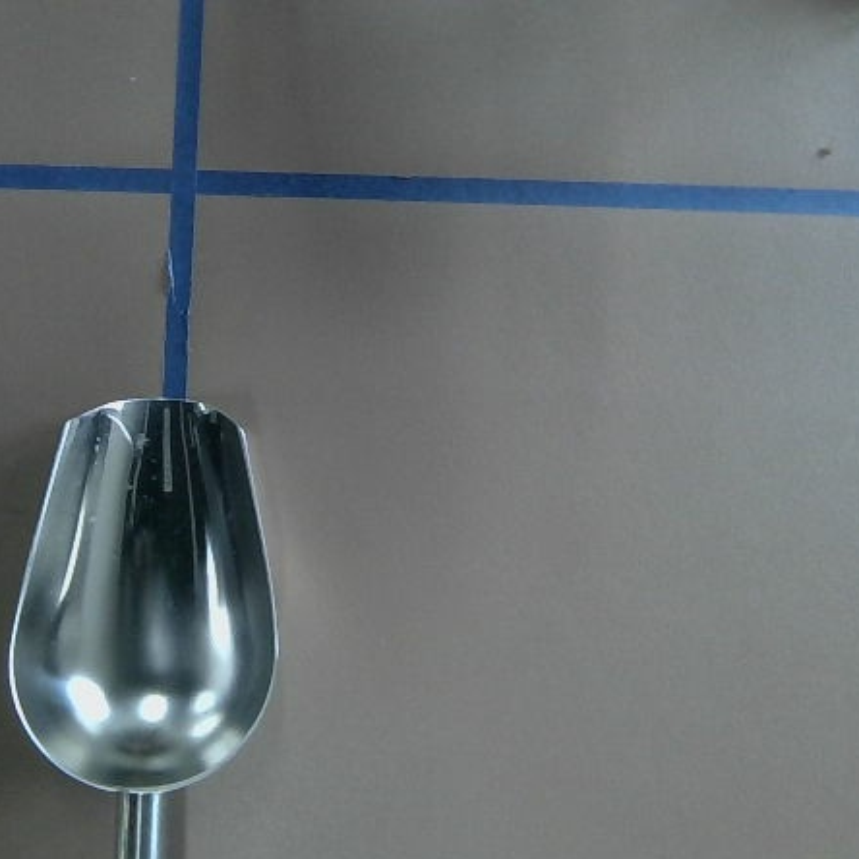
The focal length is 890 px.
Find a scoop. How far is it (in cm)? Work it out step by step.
Location: (146, 623)
Opposite edges: (14, 635), (270, 687)
Size in the image = √((270 − 14)² + (687 − 635)²) = 261 px
Real size ≈ 9.7 cm
Depth = focal length × real size / size in the image = 890 × 9.7 / 261 = 33.1 cm
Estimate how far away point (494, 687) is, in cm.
36.7
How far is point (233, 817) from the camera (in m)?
0.367
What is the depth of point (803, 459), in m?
0.366
